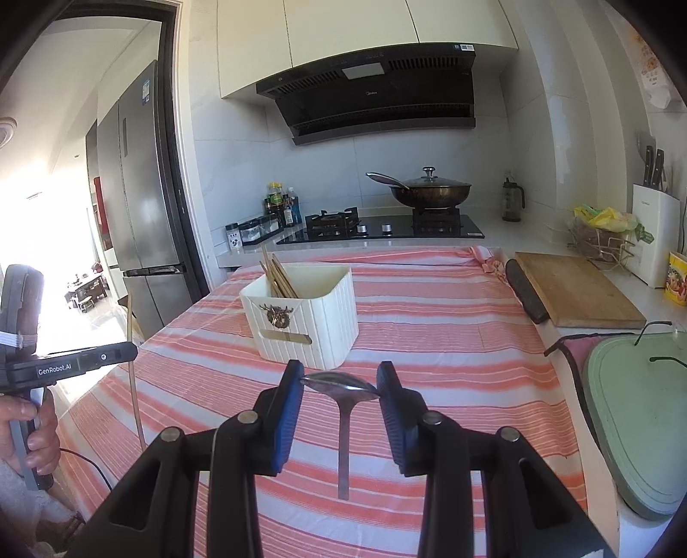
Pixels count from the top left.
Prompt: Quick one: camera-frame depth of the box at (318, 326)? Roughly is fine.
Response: ~36 centimetres

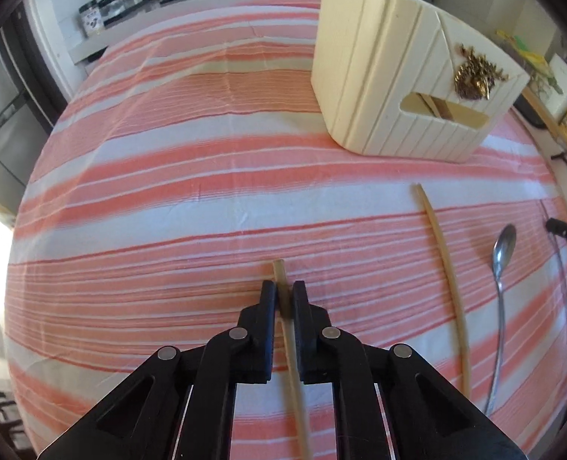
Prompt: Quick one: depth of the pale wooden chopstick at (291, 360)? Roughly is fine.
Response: ~11 centimetres

